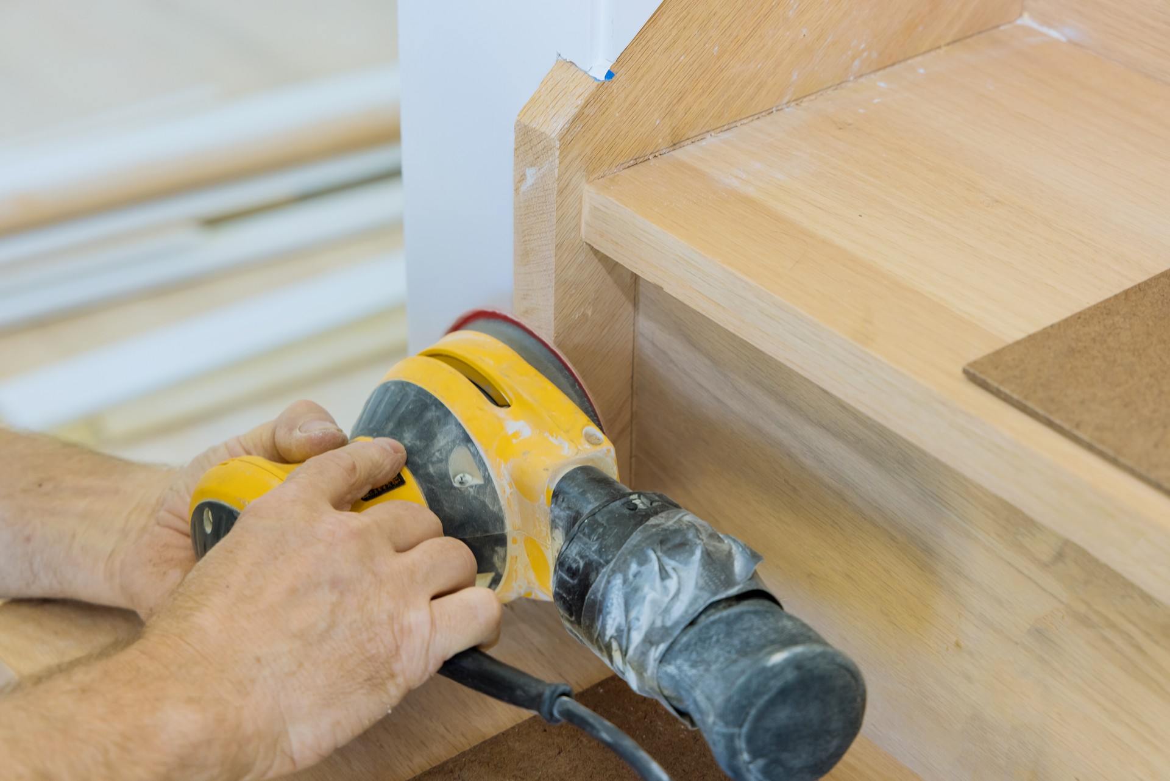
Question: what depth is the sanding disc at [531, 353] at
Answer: Approximately 76.0 centimeters

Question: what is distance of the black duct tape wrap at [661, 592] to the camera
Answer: Approximately 64.3 centimeters

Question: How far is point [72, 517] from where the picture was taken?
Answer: Approximately 82.8 centimeters

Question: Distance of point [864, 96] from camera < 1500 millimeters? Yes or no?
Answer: Yes

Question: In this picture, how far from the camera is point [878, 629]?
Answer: Approximately 76.1 centimeters

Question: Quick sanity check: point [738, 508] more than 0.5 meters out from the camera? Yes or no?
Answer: Yes

